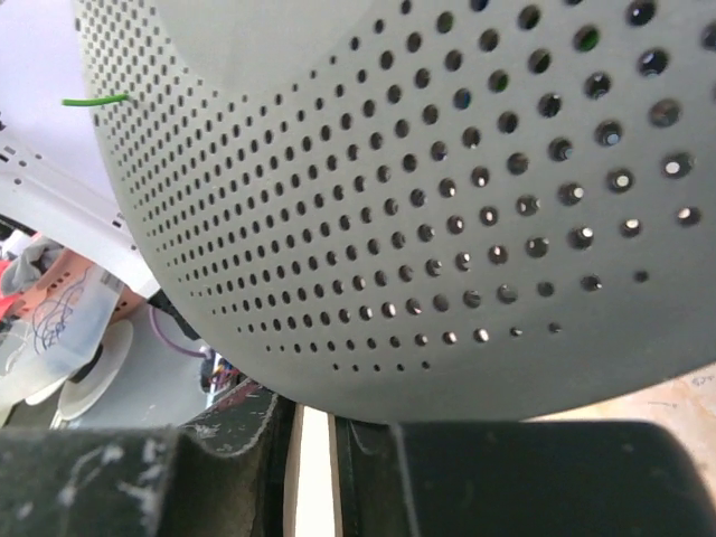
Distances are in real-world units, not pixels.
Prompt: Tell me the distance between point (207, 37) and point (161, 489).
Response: 92 mm

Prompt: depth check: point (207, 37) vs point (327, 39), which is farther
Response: point (207, 37)

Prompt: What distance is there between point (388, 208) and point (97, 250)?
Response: 448 mm

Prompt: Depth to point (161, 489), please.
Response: 36 mm

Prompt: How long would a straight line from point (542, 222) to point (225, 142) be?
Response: 68 mm

